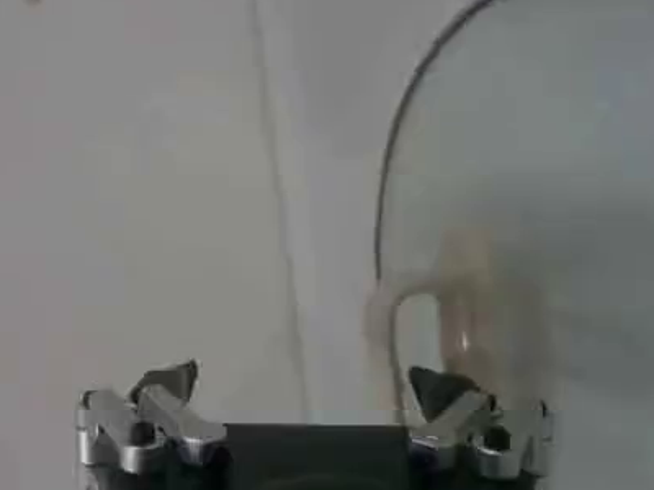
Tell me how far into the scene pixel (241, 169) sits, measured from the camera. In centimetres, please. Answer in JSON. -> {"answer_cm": 58.5}
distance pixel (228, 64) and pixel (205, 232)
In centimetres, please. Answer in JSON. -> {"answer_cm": 18.4}
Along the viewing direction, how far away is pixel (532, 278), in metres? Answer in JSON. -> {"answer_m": 0.221}
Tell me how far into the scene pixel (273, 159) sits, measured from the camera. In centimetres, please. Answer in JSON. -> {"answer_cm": 59.1}
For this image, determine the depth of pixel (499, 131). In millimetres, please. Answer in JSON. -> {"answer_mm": 226}
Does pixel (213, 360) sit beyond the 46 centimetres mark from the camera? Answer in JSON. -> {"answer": true}
